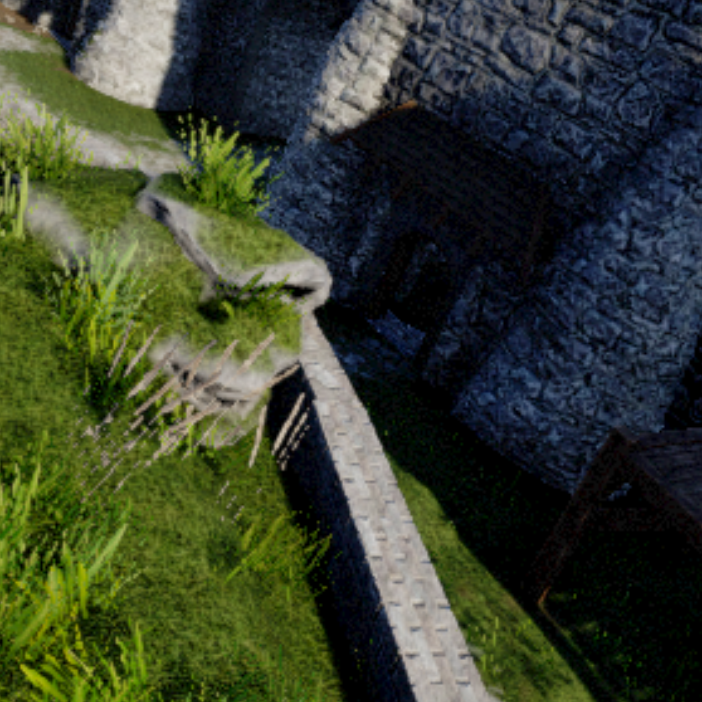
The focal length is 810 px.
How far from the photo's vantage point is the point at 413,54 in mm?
17975

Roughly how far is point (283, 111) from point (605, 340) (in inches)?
739

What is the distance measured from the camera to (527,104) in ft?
52.6

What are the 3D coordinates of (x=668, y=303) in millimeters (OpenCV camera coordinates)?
(5677, -948, 14197)

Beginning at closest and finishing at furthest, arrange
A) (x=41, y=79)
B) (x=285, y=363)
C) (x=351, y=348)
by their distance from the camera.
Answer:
(x=285, y=363) < (x=351, y=348) < (x=41, y=79)

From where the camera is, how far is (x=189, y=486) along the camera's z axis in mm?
5783

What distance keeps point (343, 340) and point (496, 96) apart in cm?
645

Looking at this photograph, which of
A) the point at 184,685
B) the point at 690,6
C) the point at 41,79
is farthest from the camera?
the point at 41,79

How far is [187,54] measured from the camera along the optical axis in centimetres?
2760

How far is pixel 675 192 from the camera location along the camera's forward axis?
45.1 ft

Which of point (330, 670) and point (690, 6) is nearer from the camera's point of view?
point (330, 670)

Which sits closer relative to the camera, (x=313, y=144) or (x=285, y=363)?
(x=285, y=363)

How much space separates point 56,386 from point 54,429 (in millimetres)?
452

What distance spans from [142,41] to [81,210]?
21.7 meters

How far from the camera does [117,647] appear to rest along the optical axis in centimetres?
451

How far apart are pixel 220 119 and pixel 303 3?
17.0 feet

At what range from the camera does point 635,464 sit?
37.1 feet

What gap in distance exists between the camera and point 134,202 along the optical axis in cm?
746

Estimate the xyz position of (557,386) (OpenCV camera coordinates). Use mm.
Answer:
(3944, 543, 15402)

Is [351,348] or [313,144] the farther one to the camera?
[313,144]

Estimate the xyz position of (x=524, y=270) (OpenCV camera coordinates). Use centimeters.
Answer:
(336, -165, 1526)

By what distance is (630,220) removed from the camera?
1429cm

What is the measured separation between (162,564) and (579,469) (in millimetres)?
11997
